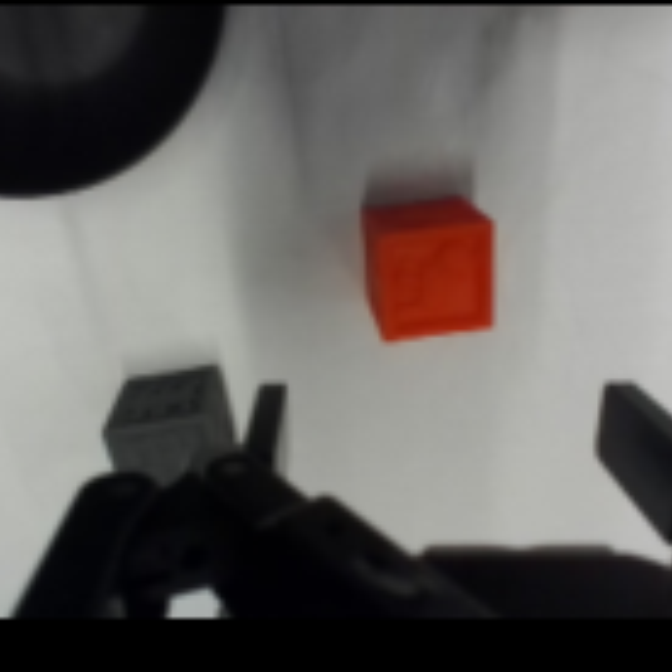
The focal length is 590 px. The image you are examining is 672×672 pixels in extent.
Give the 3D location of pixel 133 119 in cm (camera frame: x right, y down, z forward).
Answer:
(-8.8, -9.5, 25.5)

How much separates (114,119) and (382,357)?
0.189 metres

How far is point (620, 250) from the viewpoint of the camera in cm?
33.1

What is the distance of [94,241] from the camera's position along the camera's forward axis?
0.310 m

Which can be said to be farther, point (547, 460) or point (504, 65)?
point (547, 460)

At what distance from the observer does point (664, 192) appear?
319 millimetres

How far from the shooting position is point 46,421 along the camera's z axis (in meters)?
0.353

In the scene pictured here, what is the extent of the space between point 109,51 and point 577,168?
0.241 metres

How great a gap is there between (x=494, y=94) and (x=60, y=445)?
12.49 inches

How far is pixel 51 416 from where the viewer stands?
352 mm

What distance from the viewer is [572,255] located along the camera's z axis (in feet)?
1.084

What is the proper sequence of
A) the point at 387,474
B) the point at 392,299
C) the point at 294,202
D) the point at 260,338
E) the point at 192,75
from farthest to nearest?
the point at 387,474
the point at 260,338
the point at 294,202
the point at 392,299
the point at 192,75

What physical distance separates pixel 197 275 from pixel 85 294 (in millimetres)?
62

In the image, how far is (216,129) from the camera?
29.0cm

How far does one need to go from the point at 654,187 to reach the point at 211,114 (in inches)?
9.40

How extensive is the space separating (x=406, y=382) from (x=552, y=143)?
15.6 centimetres

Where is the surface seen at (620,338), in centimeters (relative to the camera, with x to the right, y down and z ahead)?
(17.2, 0.1, 35.4)

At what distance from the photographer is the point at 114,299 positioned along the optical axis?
32.4 cm

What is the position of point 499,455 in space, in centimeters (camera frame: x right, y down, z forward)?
(10.6, 7.8, 38.5)

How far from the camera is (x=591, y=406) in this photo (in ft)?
1.227

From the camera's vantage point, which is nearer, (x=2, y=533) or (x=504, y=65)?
(x=504, y=65)

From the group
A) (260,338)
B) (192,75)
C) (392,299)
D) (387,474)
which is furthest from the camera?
(387,474)

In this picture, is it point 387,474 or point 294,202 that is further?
point 387,474
